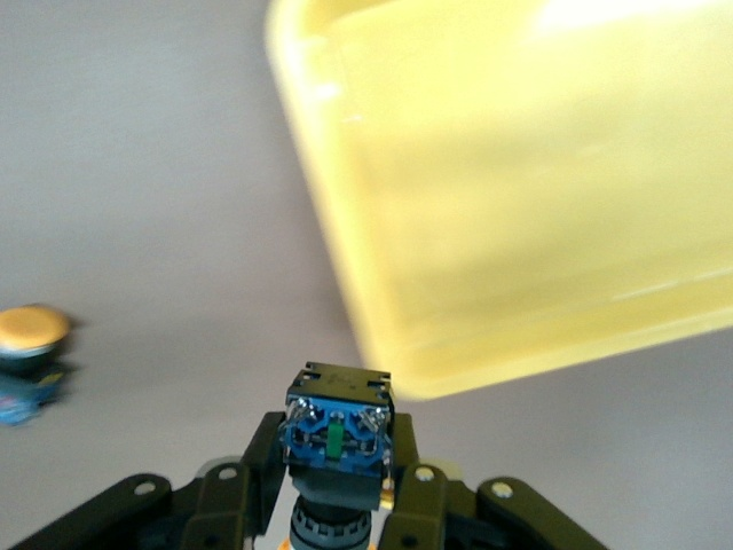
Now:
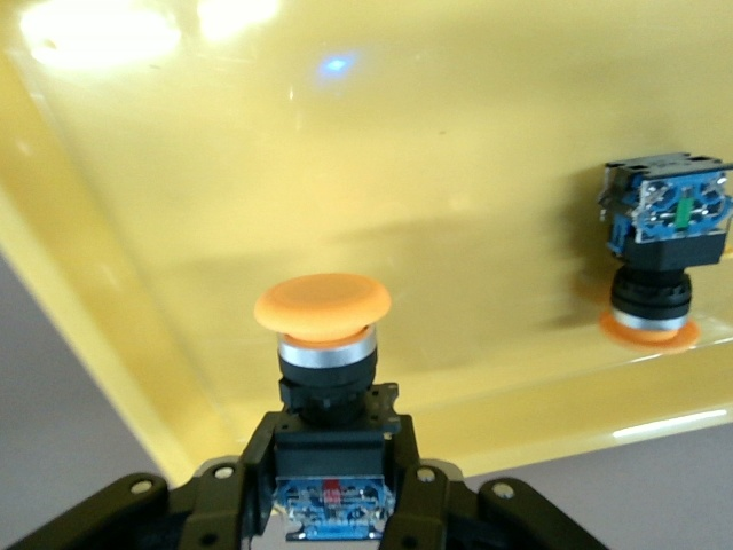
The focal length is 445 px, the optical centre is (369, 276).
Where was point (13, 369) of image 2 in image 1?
[260, 272]
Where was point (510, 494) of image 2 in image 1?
on the gripper
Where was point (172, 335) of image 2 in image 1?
[384, 243]
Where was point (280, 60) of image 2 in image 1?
[492, 46]
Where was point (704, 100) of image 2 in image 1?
out of view
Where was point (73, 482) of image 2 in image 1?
[275, 379]
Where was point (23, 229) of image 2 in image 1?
[330, 146]
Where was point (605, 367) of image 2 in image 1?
[690, 276]
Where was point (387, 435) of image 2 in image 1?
on the gripper
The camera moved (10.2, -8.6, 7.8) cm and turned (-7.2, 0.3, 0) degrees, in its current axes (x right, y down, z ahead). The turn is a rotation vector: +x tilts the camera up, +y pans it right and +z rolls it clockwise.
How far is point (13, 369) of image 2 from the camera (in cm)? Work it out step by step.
Match in image 1: (260, 272)
Lens distortion: small
Without the rotation = (260, 272) rotated by (7.2, -0.3, 0) degrees = (257, 216)
Parallax in x = 257 − 13 = 244 px
Pixels from centre = 257 − 369 = -112 px
Depth = (focal length × move right − pixels from centre × move ahead) ÷ parallax = (445 × 10.2 − (-112) × 7.8) ÷ 244 = (4539 − (-873.6)) ÷ 244 = 5412.6 ÷ 244 = 22.2 cm
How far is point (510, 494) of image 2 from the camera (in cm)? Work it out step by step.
Match in image 1: it moves with the camera, so can't triangulate
Depth ≈ 10.6 cm
